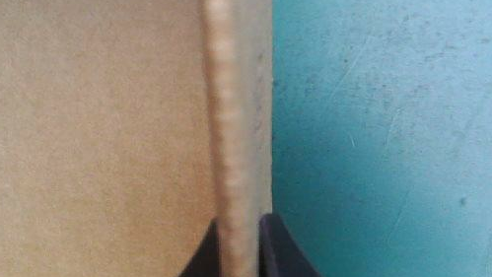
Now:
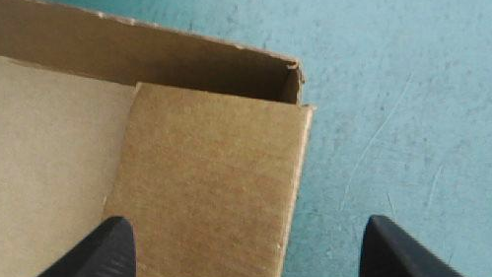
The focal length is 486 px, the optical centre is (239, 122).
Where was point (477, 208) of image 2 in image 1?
[434, 147]
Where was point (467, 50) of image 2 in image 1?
[426, 3]
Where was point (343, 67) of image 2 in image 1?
[312, 28]
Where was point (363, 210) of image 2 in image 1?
[327, 147]
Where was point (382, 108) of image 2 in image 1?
[345, 61]
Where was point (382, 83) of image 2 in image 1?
[345, 39]
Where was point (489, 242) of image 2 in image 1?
[446, 178]
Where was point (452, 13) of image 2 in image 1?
out of view
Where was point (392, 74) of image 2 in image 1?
[355, 30]
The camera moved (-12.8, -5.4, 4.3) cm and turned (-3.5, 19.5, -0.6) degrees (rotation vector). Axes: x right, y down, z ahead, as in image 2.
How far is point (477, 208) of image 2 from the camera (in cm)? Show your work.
In image 1: (434, 147)
Lens distortion: small
Without the rotation = (434, 147) rotated by (3.5, -19.5, 0.6) degrees = (259, 117)
Shift in x = 259 - 477 = -218 px
Pixels from centre = 259 - 239 = 20 px
Depth = (focal length · move right - pixels from centre · move ahead) / shift = (486 · (-12.8) - 20 · 4.3) / (-218) = (-6220.8 - 86) / (-218) = -6306.8 / (-218) = 28.9 cm
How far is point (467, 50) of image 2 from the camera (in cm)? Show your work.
In image 1: (426, 3)
Lens distortion: small
Without the rotation = (426, 3) rotated by (3.5, -19.5, 0.6) degrees = (255, -19)
Shift in x = 255 - 467 = -212 px
Pixels from centre = 255 - 239 = 16 px
Depth = (focal length · move right - pixels from centre · move ahead) / shift = (486 · (-12.8) - 16 · 4.3) / (-212) = (-6220.8 - 68.8) / (-212) = -6289.6 / (-212) = 29.7 cm
